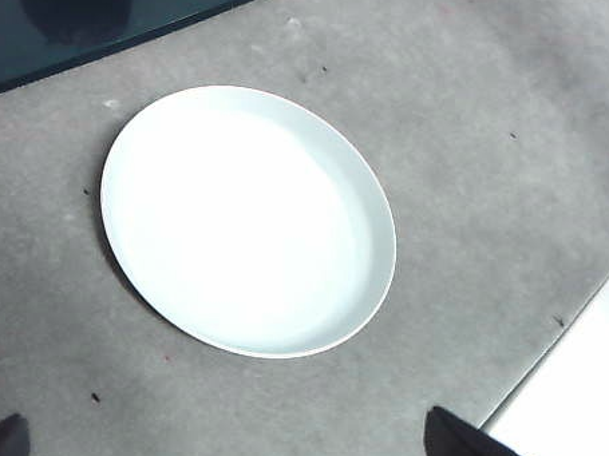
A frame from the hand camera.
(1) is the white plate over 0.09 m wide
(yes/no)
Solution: Yes.
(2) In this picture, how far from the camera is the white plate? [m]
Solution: 0.379 m.
